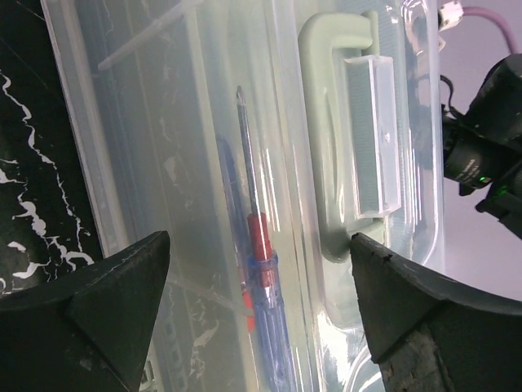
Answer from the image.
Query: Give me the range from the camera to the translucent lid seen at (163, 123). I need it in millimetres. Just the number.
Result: 141
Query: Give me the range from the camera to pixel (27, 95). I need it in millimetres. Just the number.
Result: 234
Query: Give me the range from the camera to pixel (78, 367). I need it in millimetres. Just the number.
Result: 76
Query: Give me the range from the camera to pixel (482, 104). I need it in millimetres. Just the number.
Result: 264
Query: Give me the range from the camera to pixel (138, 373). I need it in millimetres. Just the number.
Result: 112
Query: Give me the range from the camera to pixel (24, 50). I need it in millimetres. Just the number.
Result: 232
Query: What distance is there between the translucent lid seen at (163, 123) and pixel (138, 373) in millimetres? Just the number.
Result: 100
